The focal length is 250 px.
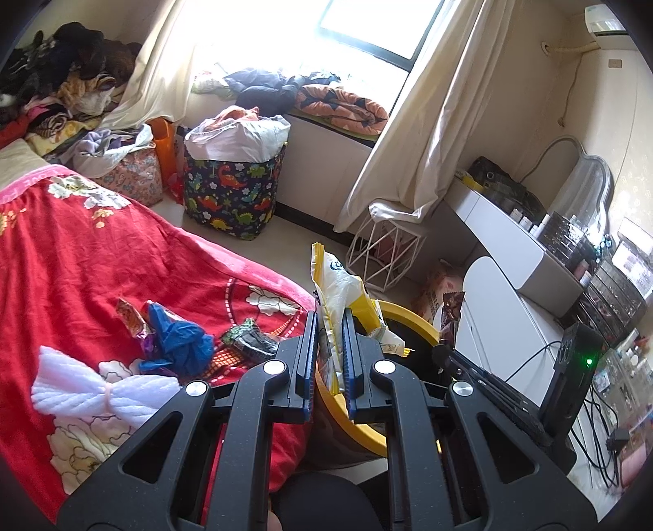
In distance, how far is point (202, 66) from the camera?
3.770 feet

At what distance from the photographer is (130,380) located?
0.448 ft

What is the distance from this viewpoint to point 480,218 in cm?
82.9

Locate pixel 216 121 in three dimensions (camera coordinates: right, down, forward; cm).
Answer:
(-50.7, -63.7, 94.4)

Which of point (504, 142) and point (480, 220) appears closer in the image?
point (480, 220)

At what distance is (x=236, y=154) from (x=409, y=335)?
0.942 m

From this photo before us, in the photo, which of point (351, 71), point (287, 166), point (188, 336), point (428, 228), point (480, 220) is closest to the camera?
point (188, 336)

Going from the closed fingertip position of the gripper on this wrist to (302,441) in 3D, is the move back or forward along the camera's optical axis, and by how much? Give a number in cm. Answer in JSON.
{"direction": "forward", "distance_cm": 10.3}

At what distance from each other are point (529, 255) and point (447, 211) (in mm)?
820

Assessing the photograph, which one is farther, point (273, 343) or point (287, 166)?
point (287, 166)

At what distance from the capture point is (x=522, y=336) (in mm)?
447

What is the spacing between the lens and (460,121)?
926mm

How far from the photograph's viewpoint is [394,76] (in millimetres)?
1551

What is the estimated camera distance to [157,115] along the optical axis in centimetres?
106.4

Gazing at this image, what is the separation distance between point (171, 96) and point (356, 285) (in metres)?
1.725

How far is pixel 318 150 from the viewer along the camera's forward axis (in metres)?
1.311

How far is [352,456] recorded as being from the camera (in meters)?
0.271

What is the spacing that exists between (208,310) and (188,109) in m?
1.577

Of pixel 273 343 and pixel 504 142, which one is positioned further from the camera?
pixel 504 142

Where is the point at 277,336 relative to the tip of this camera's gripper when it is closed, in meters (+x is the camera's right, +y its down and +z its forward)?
(-0.060, 0.058, 0.162)

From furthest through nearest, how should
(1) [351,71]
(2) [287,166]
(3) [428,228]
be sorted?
(1) [351,71] > (2) [287,166] > (3) [428,228]

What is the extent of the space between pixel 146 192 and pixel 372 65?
6.051 ft

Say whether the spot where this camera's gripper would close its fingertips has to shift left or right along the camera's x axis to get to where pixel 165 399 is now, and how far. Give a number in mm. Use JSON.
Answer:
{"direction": "left", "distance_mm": 124}

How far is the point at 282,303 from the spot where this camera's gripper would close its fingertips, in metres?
0.224

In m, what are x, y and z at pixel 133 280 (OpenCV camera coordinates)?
(-0.253, 0.027, 0.256)

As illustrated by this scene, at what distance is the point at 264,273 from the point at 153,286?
0.176 meters

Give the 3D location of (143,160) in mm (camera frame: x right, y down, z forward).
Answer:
(-959, -520, 979)
